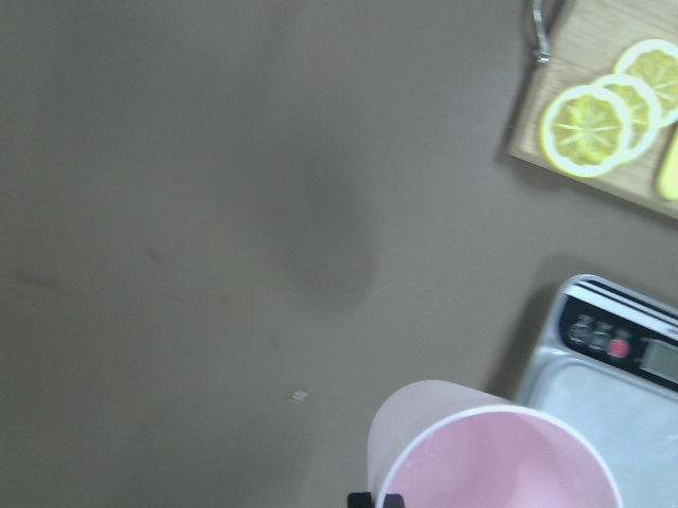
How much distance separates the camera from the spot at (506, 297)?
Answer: 33.9cm.
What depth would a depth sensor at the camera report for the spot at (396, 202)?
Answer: 32.8cm.
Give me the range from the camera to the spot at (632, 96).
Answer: 31.6cm.
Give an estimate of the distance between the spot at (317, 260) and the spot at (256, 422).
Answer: 11.3cm.
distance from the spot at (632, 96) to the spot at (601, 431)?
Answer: 21.5cm.
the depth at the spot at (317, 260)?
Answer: 32.3cm.
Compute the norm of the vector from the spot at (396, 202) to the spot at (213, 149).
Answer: 12.3cm.
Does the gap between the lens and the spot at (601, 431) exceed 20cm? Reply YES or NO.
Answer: YES.
